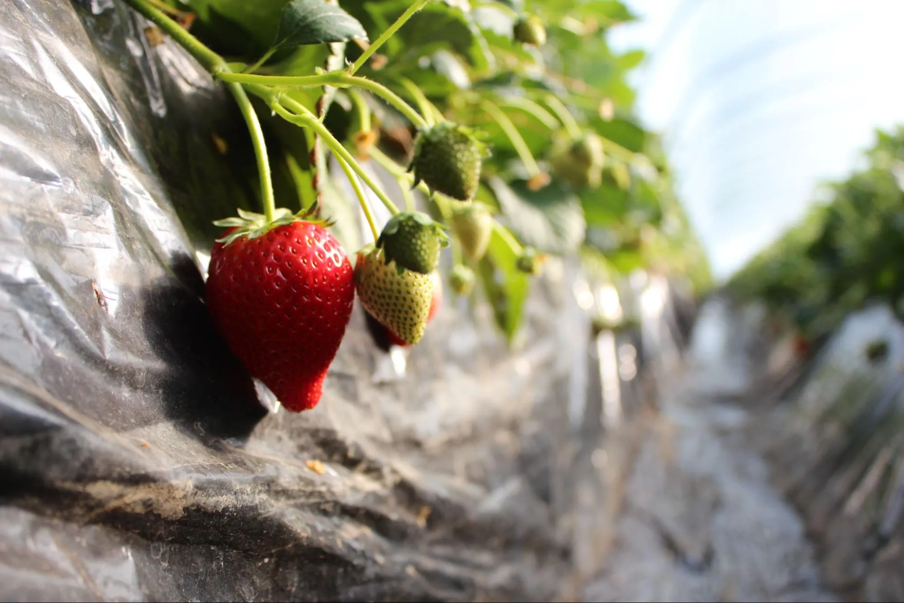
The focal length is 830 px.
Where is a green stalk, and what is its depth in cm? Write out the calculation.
Position in the image: (330, 81)
Edges: (216, 74), (422, 117)
Size in the image = sqrt((422 - 216)**2 + (117 - 74)**2) = 210 px
Physical size ~ 4.8 cm
Distance from the camera = focal length * physical size / size in the image = 830 * 4.8 / 210 = 19.0 cm
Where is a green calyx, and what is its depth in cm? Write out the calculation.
Position in the image: (261, 224)
Edges: (214, 225), (331, 222)
Size in the image = sqrt((331 - 214)**2 + (225 - 222)**2) = 117 px
Physical size ~ 2.7 cm
Distance from the camera = focal length * physical size / size in the image = 830 * 2.7 / 117 = 19.2 cm
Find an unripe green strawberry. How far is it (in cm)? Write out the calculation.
Position in the image: (393, 294)
Edges: (358, 251), (423, 335)
Size in the image = sqrt((423 - 358)**2 + (335 - 251)**2) = 106 px
Physical size ~ 2.6 cm
Distance from the camera = focal length * physical size / size in the image = 830 * 2.6 / 106 = 20.4 cm
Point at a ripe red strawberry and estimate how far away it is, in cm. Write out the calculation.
Position in the image: (282, 302)
Edges: (260, 215), (305, 409)
Size in the image = sqrt((305 - 260)**2 + (409 - 215)**2) = 199 px
Physical size ~ 4.6 cm
Distance from the camera = focal length * physical size / size in the image = 830 * 4.6 / 199 = 19.2 cm
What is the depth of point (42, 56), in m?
0.185
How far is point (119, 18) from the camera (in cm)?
21.5
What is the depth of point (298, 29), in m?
0.188
